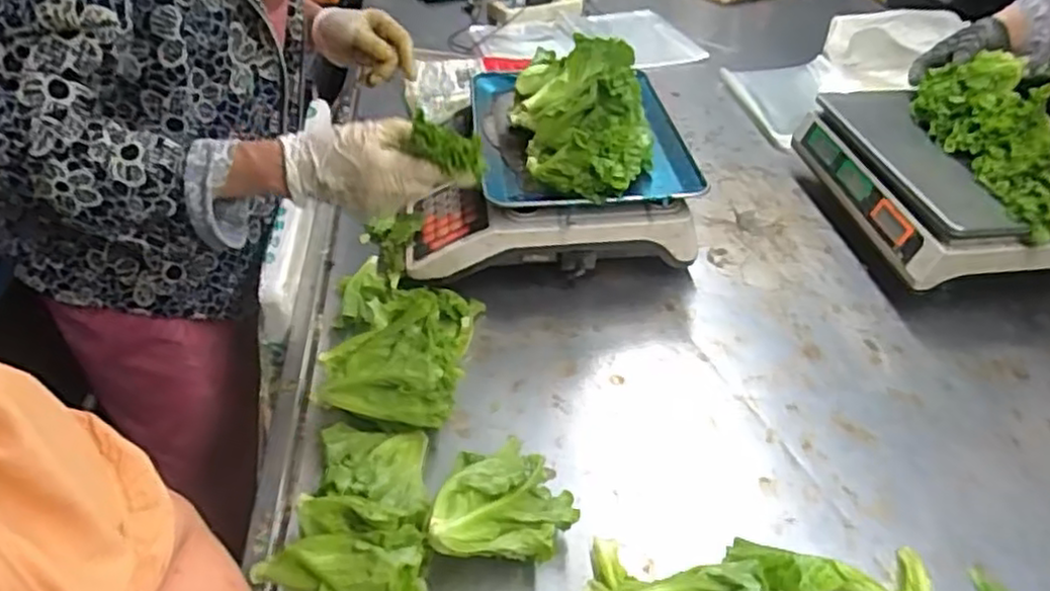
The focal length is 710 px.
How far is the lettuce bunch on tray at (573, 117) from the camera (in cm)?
76.8
